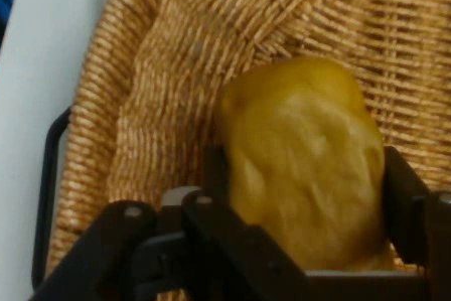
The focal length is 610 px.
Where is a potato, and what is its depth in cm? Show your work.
Location: (308, 148)
Edges: (229, 173), (383, 159)
Apparent span = √((383 − 229)² + (173 − 159)²) = 155 px
Actual span ≈ 4.1 cm
Depth = focal length × actual span / apparent span = 610 × 4.1 / 155 = 16.1 cm
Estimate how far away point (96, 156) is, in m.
0.18
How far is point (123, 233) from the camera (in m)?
0.12
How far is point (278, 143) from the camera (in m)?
0.16
